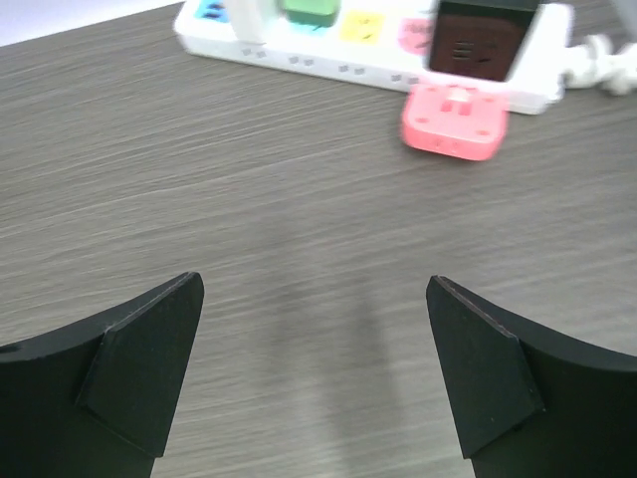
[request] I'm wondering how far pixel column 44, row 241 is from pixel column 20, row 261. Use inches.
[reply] 0.9 inches.
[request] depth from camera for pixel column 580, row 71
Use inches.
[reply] 10.6 inches.
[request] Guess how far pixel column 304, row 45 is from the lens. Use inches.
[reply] 12.1 inches.
